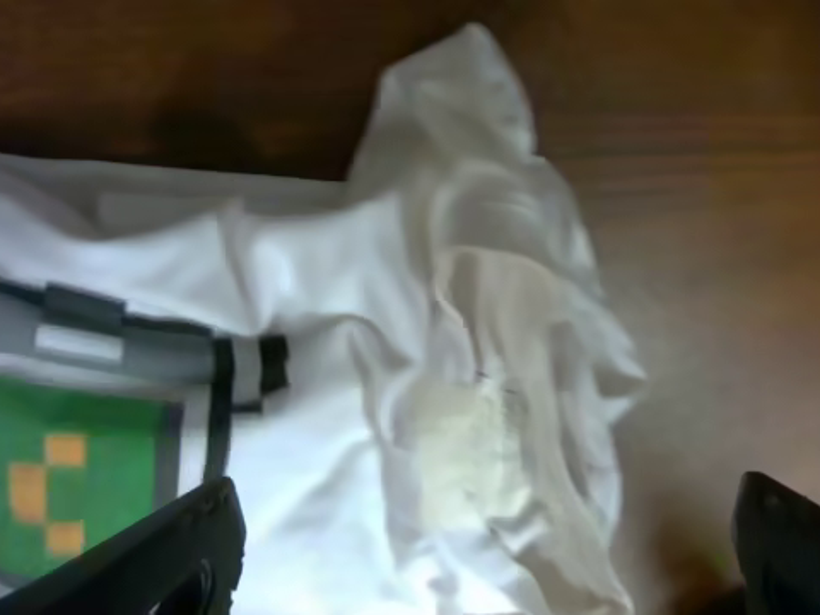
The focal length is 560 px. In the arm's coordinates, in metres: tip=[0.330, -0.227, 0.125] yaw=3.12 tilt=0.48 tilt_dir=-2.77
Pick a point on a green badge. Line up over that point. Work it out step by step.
Green badge: pixel (46, 462)
Going straight down, the gripper lands at: (345, 319)
Offset right in the picture ~ -0.091 m
Offset up in the picture ~ -0.030 m
Picture right, in the arm's axes = (cos(yaw), sin(yaw)) = (cos(3.12), sin(3.12)) = (-1.000, 0.022)
Picture up, in the arm's axes = (-sin(yaw), cos(yaw)) = (-0.022, -1.000)
Move = offset right * picture right + offset up * picture up = -0.091 * (-1.000, 0.022) + (-0.030) * (-0.022, -1.000) = (0.092, 0.028) m
Goal = tip + move = (0.330, -0.227) + (0.092, 0.028) = (0.422, -0.199) m
Distance to move = sqrt(0.092**2 + 0.028**2) = 0.096 m
Lined up before moving (within 0.02 m)? 0.096 >= 0.02, so no
